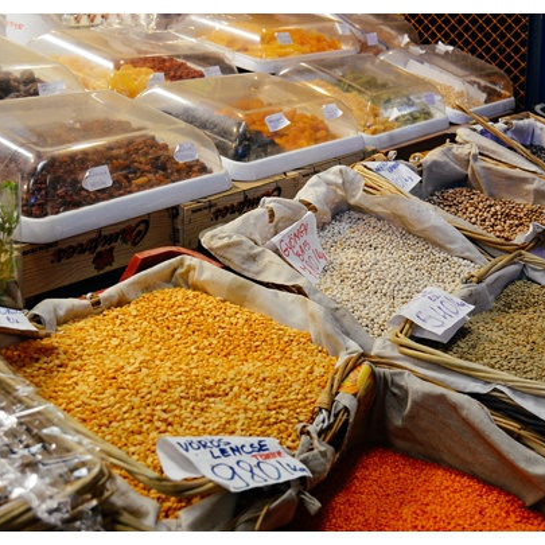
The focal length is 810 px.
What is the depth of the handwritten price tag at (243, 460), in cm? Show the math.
Endpoints: (160, 465), (305, 465)
Real size ~ 24.0 cm
Size in pixels = 305 - 160 = 145 px
Depth = focal length * real size / size in pixels = 810 * 24.0 / 145 = 134.1 cm
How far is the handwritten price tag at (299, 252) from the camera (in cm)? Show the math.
Endpoints: (280, 231), (318, 281)
Real size ~ 17.0 cm
Size in pixels = sqrt((318 - 280)**2 + (281 - 231)**2) = 63 px
Depth = focal length * real size / size in pixels = 810 * 17.0 / 63 = 218.6 cm
